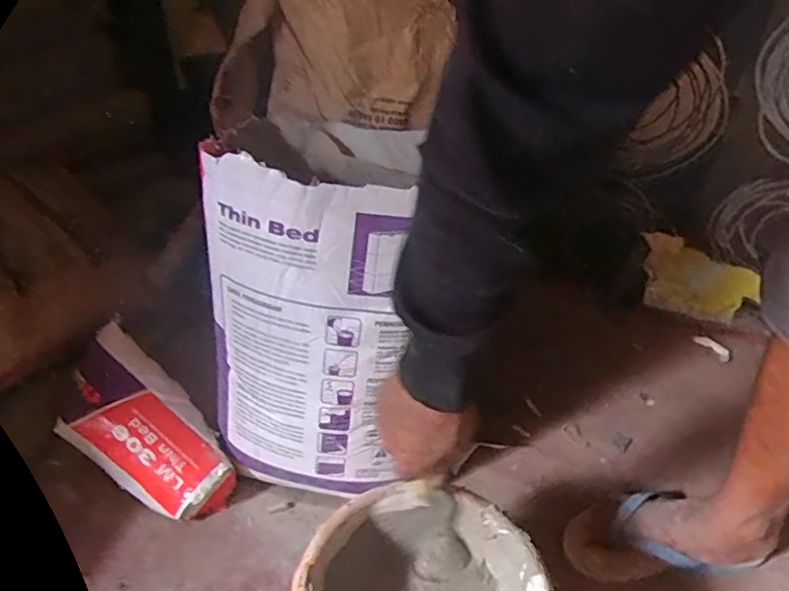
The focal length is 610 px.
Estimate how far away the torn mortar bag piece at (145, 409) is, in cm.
81.7
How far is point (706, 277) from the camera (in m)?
1.101
